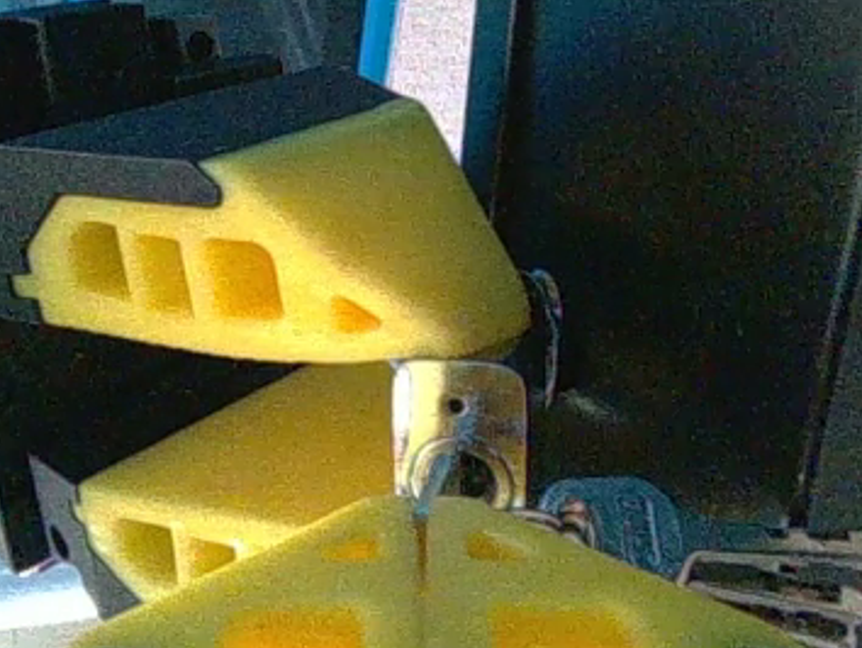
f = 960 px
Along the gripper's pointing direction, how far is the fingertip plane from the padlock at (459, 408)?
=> 1.8 cm
